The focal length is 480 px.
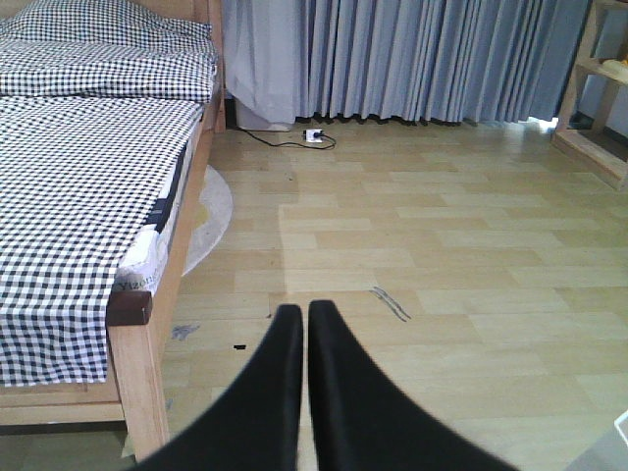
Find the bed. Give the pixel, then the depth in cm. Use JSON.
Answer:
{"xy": [143, 384], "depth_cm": 92.0}

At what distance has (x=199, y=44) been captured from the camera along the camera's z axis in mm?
2271

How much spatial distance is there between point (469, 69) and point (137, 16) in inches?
74.79

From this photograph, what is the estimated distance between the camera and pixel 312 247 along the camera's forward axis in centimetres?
184.2

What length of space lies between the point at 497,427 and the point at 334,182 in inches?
54.34

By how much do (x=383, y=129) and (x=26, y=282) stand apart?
250.8 cm

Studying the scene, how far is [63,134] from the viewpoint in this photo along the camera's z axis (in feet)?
4.503

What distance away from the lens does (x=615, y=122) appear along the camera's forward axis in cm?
286.2

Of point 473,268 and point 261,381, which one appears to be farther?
point 473,268

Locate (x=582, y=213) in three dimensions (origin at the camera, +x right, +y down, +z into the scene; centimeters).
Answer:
(125.3, -0.6, 219.5)

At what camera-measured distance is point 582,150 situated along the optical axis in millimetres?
2668

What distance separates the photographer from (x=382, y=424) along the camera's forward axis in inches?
2.70

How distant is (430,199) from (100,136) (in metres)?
1.455

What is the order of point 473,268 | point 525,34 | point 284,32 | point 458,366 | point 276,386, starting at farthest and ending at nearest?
point 525,34 → point 284,32 → point 473,268 → point 458,366 → point 276,386

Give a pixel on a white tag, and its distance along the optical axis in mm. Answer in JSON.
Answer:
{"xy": [138, 278], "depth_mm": 882}

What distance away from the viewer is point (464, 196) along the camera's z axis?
89.76 inches

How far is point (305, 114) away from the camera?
3064mm

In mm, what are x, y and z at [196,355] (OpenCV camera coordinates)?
(-293, 388, 1336)

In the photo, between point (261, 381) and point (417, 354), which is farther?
point (417, 354)
